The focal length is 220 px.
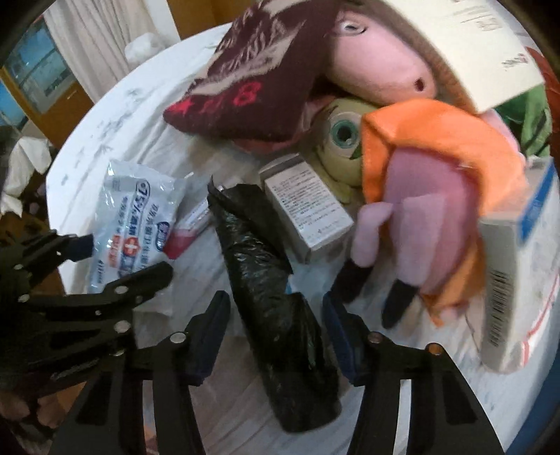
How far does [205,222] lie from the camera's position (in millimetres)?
152

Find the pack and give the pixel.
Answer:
(136, 224)

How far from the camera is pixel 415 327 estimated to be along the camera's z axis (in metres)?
0.114

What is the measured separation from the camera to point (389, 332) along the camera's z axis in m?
0.116

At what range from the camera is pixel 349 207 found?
0.465 feet

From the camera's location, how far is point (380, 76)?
8.0 cm

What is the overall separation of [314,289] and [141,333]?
5.18 inches

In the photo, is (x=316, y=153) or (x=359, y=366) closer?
(x=359, y=366)

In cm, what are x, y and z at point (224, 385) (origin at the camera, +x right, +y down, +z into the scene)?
(-3.4, 9.5, 11.5)

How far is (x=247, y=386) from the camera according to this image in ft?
0.374

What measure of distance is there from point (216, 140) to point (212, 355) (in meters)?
0.180

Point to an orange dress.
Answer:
(446, 128)

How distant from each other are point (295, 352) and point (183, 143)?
20.6 cm

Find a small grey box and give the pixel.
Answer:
[308,210]

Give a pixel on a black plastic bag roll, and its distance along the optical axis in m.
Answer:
(266,266), 0.105 m

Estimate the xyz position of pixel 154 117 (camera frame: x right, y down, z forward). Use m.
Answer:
(-0.160, -0.161, 0.220)

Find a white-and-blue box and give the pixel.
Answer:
(518, 280)

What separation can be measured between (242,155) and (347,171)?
0.093m

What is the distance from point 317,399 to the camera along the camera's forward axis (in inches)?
3.16

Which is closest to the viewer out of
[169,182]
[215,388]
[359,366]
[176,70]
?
[359,366]

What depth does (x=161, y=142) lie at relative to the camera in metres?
0.196

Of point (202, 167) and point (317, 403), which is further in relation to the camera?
point (202, 167)
